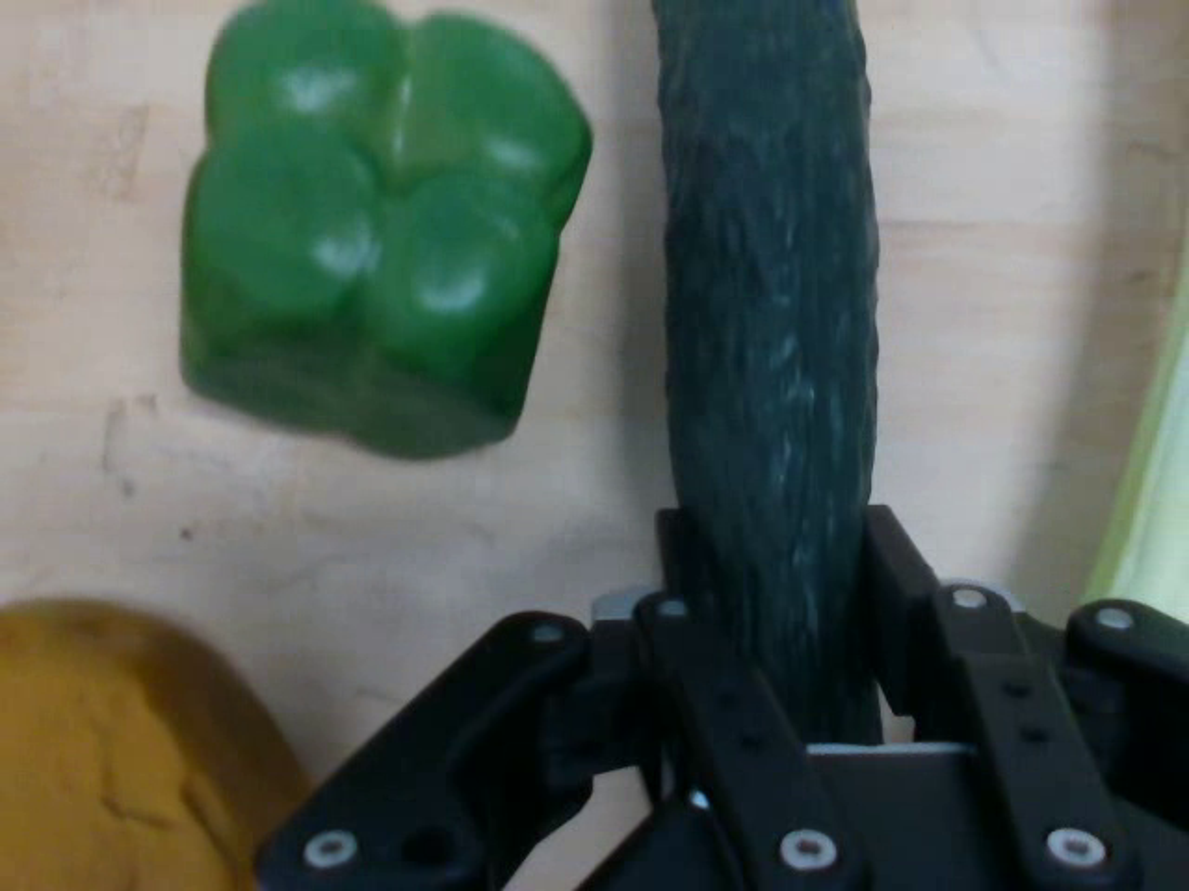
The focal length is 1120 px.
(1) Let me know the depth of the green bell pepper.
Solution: Looks like 165 mm.
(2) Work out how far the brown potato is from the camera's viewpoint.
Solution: It's roughly 173 mm from the lens.
